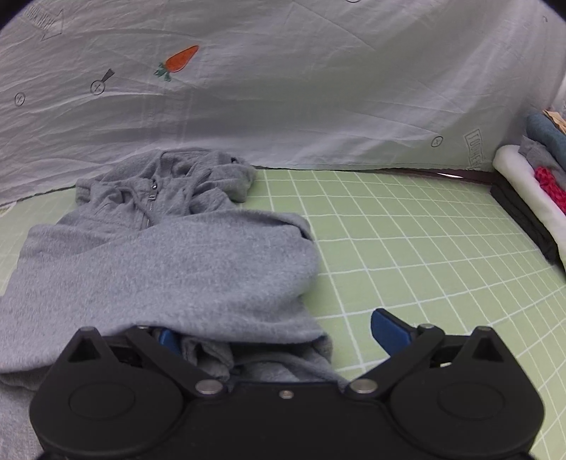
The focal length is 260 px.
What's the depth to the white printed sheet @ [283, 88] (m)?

0.344 m.

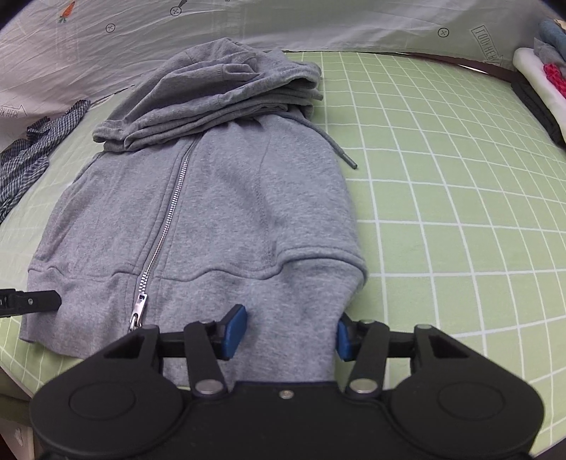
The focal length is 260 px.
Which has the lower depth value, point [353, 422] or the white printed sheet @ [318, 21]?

Point [353, 422].

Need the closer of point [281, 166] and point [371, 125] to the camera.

Point [281, 166].

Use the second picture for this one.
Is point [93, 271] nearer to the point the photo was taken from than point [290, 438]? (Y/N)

N.

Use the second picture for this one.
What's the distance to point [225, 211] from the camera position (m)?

0.214 m.

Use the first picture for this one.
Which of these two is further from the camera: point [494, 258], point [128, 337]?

Point [494, 258].

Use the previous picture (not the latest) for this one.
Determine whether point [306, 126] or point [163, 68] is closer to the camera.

Point [163, 68].

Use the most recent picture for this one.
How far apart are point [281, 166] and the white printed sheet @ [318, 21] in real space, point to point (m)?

0.460 m.

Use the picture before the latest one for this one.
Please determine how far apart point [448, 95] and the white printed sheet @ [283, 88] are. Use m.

0.289 m.

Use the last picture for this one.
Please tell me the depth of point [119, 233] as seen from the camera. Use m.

0.210 m.

